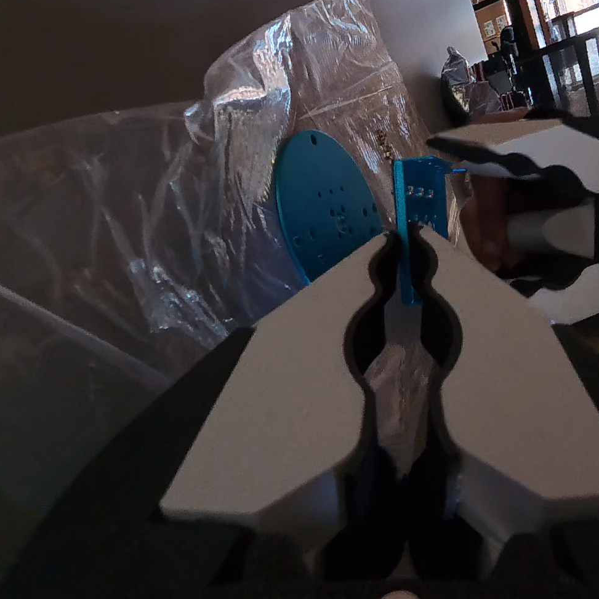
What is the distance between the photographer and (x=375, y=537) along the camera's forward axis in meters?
0.187

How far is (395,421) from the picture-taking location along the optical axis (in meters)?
0.217

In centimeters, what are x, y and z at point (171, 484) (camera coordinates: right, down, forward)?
(-1.5, 2.5, 7.4)

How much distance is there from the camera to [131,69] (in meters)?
0.142

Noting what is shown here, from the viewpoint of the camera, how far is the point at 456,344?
0.090 meters

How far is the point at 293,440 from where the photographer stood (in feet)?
0.249

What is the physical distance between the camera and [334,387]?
3.28 inches

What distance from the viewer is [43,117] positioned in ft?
0.397

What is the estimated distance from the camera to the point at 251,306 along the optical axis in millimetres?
160

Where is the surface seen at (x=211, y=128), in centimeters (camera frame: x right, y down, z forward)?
(-2.4, -5.3, 16.0)

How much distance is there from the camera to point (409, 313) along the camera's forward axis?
253 millimetres
